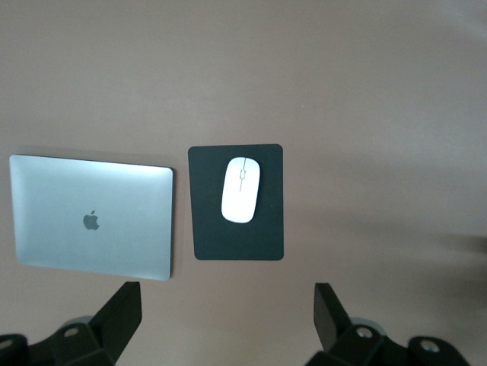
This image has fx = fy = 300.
Give me the width of the mouse, please. No need to be exact. Write numbers in words. -> Two inches
Give an estimate of the overall length of the mouse. No need to be exact. Write numbers in words. -> Four inches
Guess how far the mouse is from the lens. No need to be exact. Write numbers in words. -> Nineteen inches
